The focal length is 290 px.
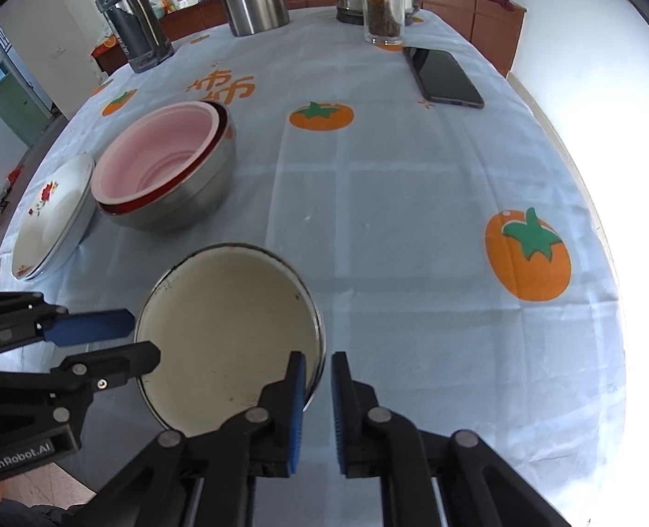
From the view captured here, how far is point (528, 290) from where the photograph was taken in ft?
0.548

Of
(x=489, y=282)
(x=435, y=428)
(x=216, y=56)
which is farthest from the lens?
(x=216, y=56)

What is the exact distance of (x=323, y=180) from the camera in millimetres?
222

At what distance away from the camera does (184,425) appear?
0.385 feet

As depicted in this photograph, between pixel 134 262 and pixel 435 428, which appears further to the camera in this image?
pixel 134 262

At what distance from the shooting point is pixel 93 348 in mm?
178

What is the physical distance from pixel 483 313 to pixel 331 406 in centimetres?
11.5

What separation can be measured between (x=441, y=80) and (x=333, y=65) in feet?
0.470

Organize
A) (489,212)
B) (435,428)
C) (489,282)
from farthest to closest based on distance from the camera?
(489,212) → (489,282) → (435,428)

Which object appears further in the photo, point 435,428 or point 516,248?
point 516,248

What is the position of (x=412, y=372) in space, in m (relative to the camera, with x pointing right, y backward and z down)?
(0.053, -0.154, 0.064)

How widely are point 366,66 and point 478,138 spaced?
0.184 metres

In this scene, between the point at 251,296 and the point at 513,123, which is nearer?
the point at 251,296

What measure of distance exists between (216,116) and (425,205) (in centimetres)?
17.3

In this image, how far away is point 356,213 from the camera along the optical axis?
0.205m

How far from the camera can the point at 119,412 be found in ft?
0.503

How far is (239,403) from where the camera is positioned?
0.144 metres

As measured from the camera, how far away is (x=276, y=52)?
0.362m

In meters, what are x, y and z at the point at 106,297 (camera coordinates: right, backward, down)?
(-0.195, -0.198, 0.026)

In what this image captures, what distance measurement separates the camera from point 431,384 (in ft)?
0.491

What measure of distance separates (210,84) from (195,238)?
289 mm

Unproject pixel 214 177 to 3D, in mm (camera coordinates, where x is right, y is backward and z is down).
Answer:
(-75, -181, -61)

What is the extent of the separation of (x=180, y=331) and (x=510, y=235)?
0.797ft
